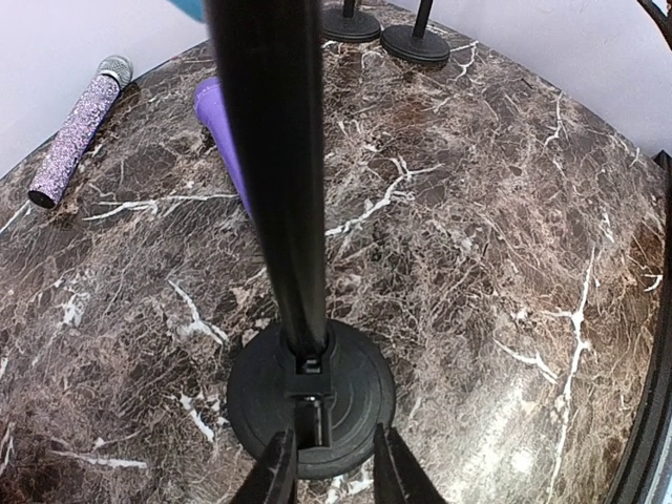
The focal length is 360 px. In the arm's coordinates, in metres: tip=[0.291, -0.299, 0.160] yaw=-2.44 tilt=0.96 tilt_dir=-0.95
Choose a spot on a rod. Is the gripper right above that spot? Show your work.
Rod: at (274, 179)
Where the gripper would land: (312, 446)
Error right in the image ≈ -0.015 m
Error up in the image ≈ 0.031 m
Image right, in the arm's axes = (cos(yaw), sin(yaw)) = (cos(-2.44), sin(-2.44)) = (-0.764, -0.645)
Image up, in the arm's axes = (-sin(yaw), cos(yaw)) = (0.645, -0.764)
Move = error right * image right + error up * image up = -0.015 * (-0.764, -0.645) + 0.031 * (0.645, -0.764) = (0.031, -0.014) m
Goal = tip + move = (0.291, -0.299) + (0.031, -0.014) = (0.322, -0.313) m
Distance to move = sqrt(0.031^2 + (-0.014)^2) = 0.034 m
Lined up (within 0.02 m)? 0.034 >= 0.02, so no
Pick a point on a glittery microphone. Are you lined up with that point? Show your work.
Glittery microphone: at (74, 139)
Where the gripper would land: (312, 446)
Error right in the image ≈ -0.261 m
Error up in the image ≈ 0.263 m
Image right, in the arm's axes = (cos(yaw), sin(yaw)) = (cos(-2.44), sin(-2.44)) = (-0.764, -0.645)
Image up, in the arm's axes = (-sin(yaw), cos(yaw)) = (0.645, -0.764)
Move = error right * image right + error up * image up = -0.261 * (-0.764, -0.645) + 0.263 * (0.645, -0.764) = (0.369, -0.033) m
Goal = tip + move = (0.291, -0.299) + (0.369, -0.033) = (0.660, -0.332) m
Distance to move = sqrt(0.369^2 + (-0.033)^2) = 0.370 m
Lined up (within 0.02 m)? 0.370 >= 0.02, so no
